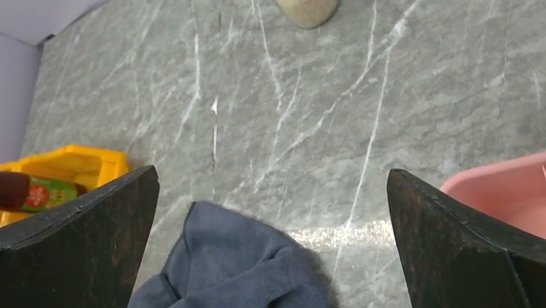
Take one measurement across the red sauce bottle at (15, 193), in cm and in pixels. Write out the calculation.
True size ≈ 4.7 cm
Endpoints: (14, 210), (17, 173)
Apparent size = √((17 − 14)² + (210 − 173)²) = 37 px
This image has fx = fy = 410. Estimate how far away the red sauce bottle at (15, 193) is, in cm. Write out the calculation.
Depth = focal length × true size ÷ apparent size = 410 × 4.7 ÷ 37 = 52.1 cm
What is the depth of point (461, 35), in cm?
34.5
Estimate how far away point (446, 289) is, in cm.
9.4
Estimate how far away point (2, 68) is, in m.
0.822
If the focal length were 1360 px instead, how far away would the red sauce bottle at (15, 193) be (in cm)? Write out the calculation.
Depth = focal length × true size ÷ apparent size = 1360 × 4.7 ÷ 37 = 172.8 cm
